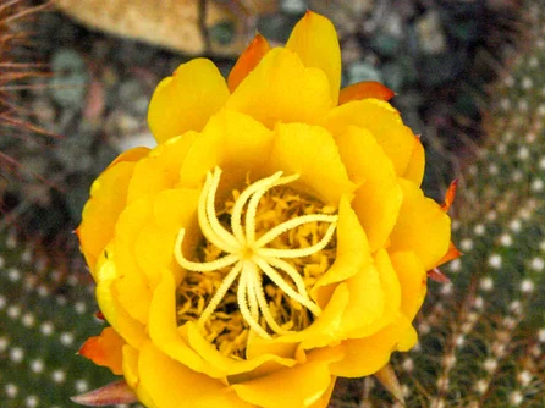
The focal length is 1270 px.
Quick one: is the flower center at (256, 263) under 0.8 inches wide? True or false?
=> False.
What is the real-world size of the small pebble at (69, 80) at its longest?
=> 0.9 inches.
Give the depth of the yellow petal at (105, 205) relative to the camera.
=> 11.1 inches.
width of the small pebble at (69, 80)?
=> 0.5 inches.
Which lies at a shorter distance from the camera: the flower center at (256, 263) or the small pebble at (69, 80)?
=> The flower center.
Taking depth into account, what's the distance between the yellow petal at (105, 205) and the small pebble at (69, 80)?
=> 7.0 inches.
